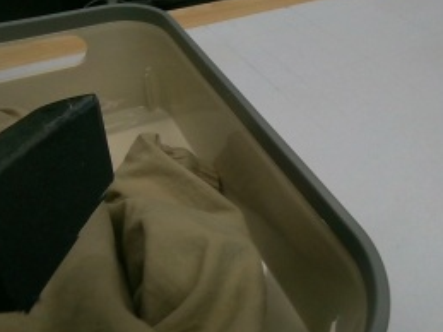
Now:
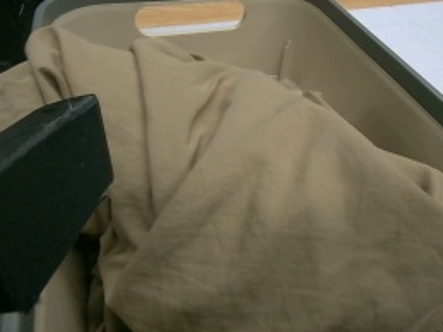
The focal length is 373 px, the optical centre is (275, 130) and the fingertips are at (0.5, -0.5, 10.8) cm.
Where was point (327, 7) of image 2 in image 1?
[171, 30]
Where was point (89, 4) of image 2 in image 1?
out of view
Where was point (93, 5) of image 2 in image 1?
out of view
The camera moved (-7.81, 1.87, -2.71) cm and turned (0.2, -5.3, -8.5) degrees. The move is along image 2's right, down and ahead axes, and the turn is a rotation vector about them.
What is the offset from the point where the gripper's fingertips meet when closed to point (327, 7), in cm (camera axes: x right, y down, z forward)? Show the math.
In image 1: (171, 30)
Lens distortion: small
Without the rotation = (171, 30) rotated by (-0.2, 5.3, 8.5) degrees = (223, 22)
Parallax in x = 223 - 327 = -104 px
Pixels from centre = 223 - 275 = -52 px
Depth = (focal length * move right - pixels from centre * move ahead) / parallax = (373 * (-7.81) - (-52) * (-2.71)) / (-104) = (-2913.13 - 140.92) / (-104) = -3054.05 / (-104) = 29.4 cm
Right of the camera = (x - centre x) * depth / focal length = (327 - 275) * 29.4 / 373 = 4.1 cm
Down from the camera = (y - centre y) * depth / focal length = (7 - 130) * 29.4 / 373 = -9.7 cm
From the fingertips = (right, down, depth) - fingertips = (4.1, -9.7, 29.4) - (0.5, -0.5, 10.8) = (3.6, -9.2, 18.6) cm
Between the fingers? no
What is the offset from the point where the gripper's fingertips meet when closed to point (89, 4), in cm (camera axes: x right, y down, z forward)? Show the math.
In image 1: out of view, so can't triangulate
Depth by eye ≈ 27.3 cm
Right of the camera = (x - centre x) * depth / focal length = (89 - 275) * 27.3 / 373 = -13.6 cm
Down from the camera = (y - centre y) * depth / focal length = (4 - 130) * 27.3 / 373 = -9.2 cm
From the fingertips = (right, down, depth) - fingertips = (-13.6, -9.2, 27.3) - (0.5, -0.5, 10.8) = (-14.1, -8.7, 16.5) cm
Between the fingers? no
